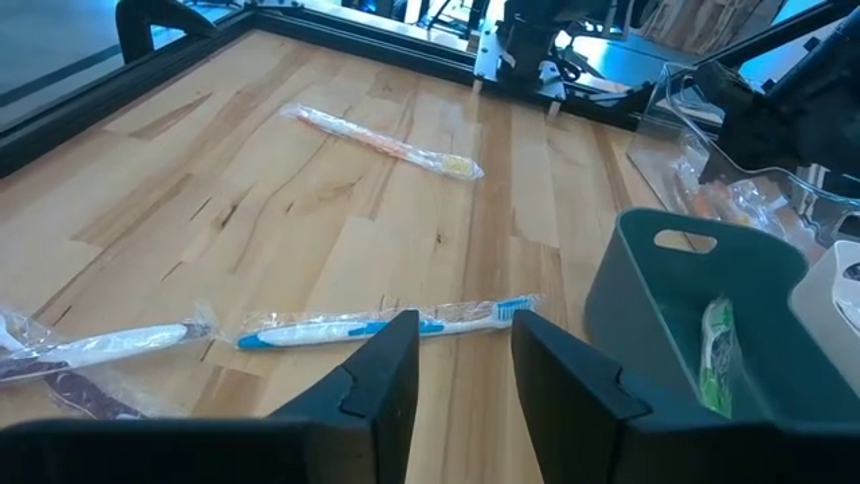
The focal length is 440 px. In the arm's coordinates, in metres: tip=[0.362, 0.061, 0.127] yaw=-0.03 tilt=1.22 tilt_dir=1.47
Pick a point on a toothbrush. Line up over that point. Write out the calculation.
Toothbrush: pixel (312, 334)
Spot straight below the gripper: below the image
Error right in the image ≈ -0.057 m
Error up in the image ≈ 0.087 m
Image right, in the arm's axes = (cos(yaw), sin(yaw)) = (cos(-0.03), sin(-0.03)) = (1.000, -0.030)
Image up, in the arm's axes = (-sin(yaw), cos(yaw)) = (0.030, 1.000)
Move = error right * image right + error up * image up = -0.057 * (1.000, -0.030) + 0.087 * (0.030, 1.000) = (-0.054, 0.089) m
Target = tip + move = (0.362, 0.061) + (-0.054, 0.089) = (0.308, 0.150) m
Distance to move = sqrt((-0.054)^2 + 0.089^2) = 0.104 m
Already lined up (within 0.02 m)? 0.104 >= 0.02, so no
